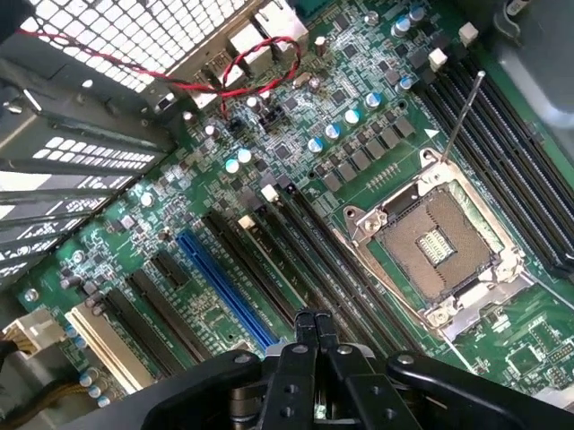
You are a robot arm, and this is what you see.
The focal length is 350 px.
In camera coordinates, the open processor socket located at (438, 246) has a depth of 21.0 centimetres.
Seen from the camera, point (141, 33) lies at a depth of 13.5 centimetres.
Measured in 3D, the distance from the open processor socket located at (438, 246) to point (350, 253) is 5.2 centimetres.
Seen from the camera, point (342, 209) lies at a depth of 21.1 centimetres.
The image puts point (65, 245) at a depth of 22.1 centimetres.
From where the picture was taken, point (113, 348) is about 21.3 centimetres away.
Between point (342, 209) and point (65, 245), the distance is 17.4 centimetres.
